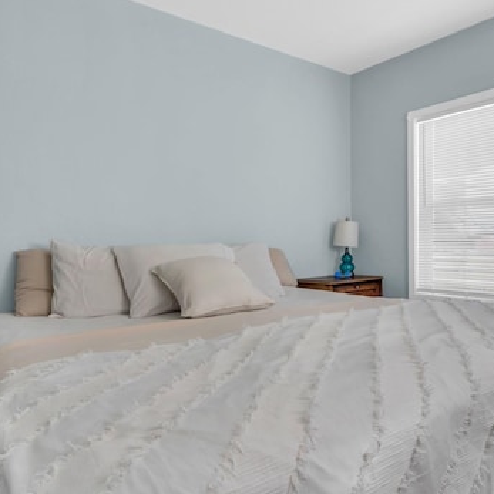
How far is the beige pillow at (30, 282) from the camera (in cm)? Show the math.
Endpoints: (33, 248), (33, 316)
True size ≈ 34.8 cm
Size in pixels = 316 − 248 = 68 px
Focal length ≈ 460 px
Distance from the camera = focal length × true size / size in pixels = 460 × 34.8 / 68 = 235.4 cm
